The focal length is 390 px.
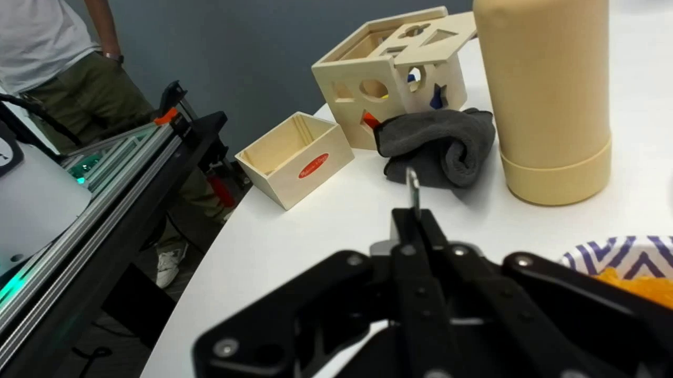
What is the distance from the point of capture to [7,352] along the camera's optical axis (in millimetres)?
364

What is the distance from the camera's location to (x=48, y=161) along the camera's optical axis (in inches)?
18.56

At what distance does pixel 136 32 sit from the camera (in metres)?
1.665

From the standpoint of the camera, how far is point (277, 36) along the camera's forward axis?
1539 millimetres

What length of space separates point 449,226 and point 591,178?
133mm

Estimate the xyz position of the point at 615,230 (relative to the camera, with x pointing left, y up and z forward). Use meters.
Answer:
(-0.233, -0.034, 0.326)

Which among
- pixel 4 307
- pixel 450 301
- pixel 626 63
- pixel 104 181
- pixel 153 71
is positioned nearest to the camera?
pixel 450 301

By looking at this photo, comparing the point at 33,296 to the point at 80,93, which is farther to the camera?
the point at 80,93

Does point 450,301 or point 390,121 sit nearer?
point 450,301

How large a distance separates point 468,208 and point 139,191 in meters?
0.447

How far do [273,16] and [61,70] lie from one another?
0.801 meters

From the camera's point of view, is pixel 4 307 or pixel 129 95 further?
pixel 129 95

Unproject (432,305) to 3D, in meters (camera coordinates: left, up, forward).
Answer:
(-0.022, -0.028, 0.093)

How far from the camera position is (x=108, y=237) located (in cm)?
49.2

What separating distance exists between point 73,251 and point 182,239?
171.2 cm

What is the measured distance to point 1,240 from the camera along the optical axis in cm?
43.3

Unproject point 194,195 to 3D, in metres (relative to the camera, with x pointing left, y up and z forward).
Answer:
(0.736, -0.025, 1.962)

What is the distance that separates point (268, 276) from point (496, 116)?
0.999ft

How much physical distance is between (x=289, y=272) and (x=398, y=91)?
9.96 inches

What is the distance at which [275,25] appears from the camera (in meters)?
1.508

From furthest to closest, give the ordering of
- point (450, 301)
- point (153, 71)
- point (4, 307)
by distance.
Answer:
point (153, 71) → point (4, 307) → point (450, 301)

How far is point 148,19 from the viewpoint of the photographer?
63.51 inches

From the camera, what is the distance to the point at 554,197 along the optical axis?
1.179 feet
